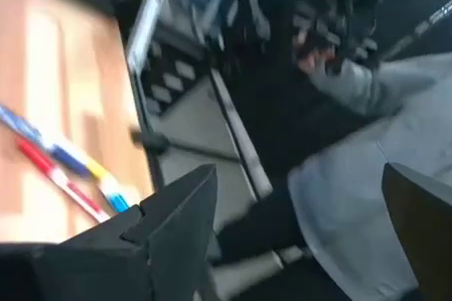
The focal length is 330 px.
The distance separating the pink marker from the fingertips is 31.6 cm.
